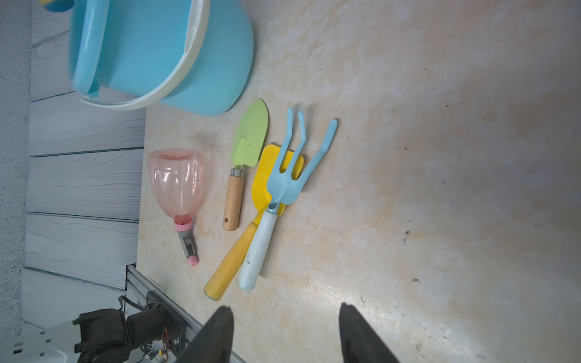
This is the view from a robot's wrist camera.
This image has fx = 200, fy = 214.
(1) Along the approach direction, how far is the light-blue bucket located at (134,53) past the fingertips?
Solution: 17.4 centimeters
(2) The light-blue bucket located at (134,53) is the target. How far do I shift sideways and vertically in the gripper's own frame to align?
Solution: 15.3 centimeters to the left / 11.3 centimeters up
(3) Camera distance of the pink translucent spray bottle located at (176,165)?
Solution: 31.9 centimeters
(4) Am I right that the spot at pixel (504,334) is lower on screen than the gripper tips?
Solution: yes
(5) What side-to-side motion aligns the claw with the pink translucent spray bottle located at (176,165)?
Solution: 17.5 centimeters to the left
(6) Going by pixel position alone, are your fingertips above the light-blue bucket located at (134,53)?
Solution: no
